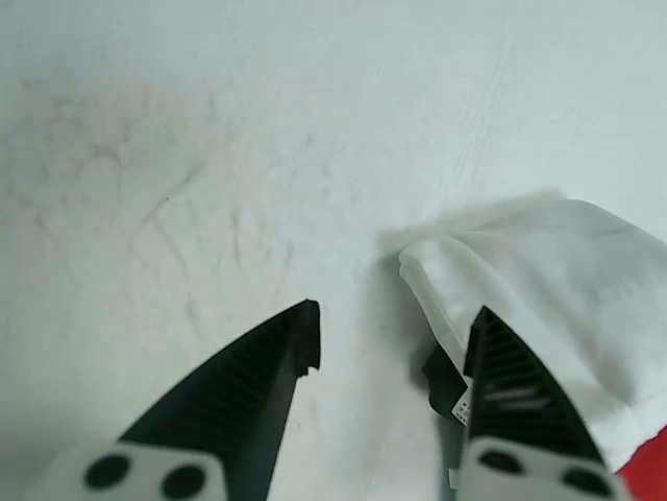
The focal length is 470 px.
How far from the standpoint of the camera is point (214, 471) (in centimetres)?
7.0

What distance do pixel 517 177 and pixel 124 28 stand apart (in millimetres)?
277

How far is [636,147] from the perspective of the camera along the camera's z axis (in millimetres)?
340

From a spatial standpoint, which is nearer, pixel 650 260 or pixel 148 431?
pixel 148 431

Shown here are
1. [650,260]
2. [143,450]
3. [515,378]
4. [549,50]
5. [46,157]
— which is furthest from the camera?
[549,50]

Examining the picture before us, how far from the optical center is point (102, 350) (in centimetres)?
28.3

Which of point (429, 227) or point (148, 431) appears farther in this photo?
point (429, 227)

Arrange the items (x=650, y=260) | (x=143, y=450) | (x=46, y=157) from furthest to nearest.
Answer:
(x=46, y=157) > (x=650, y=260) > (x=143, y=450)

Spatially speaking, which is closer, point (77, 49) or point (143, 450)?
point (143, 450)

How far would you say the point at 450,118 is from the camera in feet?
1.062

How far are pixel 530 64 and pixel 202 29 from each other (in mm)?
226

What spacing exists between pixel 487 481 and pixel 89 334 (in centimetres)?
27.6

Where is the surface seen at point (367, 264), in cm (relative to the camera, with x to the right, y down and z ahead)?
(1.5, 0.9, 30.8)

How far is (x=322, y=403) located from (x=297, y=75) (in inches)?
8.41

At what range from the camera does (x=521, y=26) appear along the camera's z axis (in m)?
0.336

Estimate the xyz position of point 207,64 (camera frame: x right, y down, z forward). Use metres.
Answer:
(-0.088, -0.121, 0.305)

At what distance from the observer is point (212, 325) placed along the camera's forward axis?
0.293 m

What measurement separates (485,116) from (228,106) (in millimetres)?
174

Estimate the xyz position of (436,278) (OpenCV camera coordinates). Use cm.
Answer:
(5.3, 1.6, 26.9)

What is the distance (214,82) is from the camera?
30.5cm

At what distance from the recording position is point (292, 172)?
306 millimetres

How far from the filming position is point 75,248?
0.938ft

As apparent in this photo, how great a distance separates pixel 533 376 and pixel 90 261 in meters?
0.271
